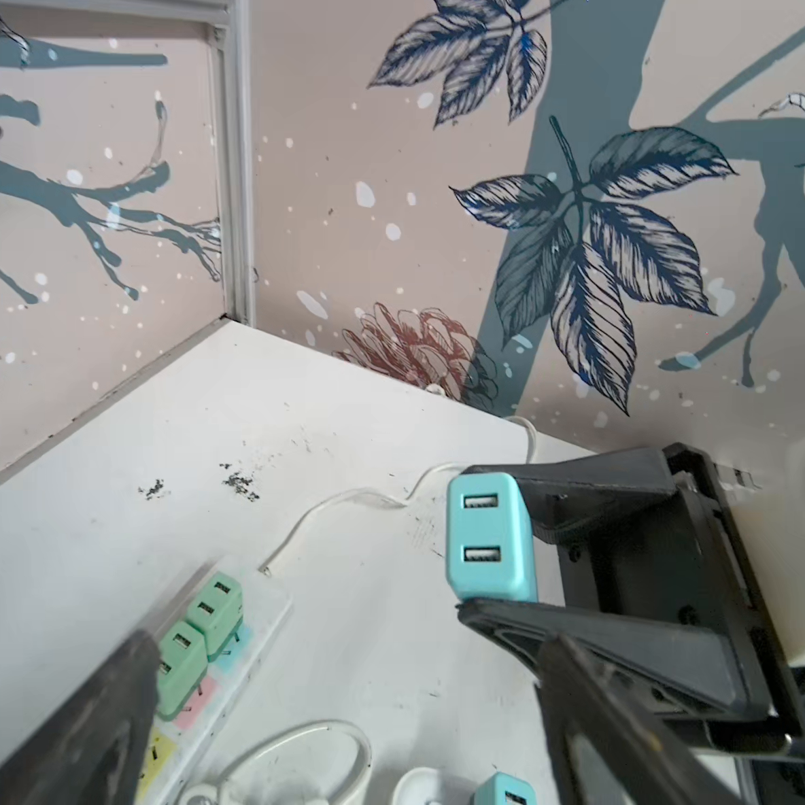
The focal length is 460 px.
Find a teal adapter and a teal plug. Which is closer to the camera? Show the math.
Teal adapter: pixel (487, 520), depth ≈ 16.0 cm
Teal plug: pixel (183, 661), depth ≈ 30.3 cm
Comparison: 16.0 < 30.3
Closer to the camera: teal adapter
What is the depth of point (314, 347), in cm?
83.2
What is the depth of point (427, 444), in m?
0.605
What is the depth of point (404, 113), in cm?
56.4
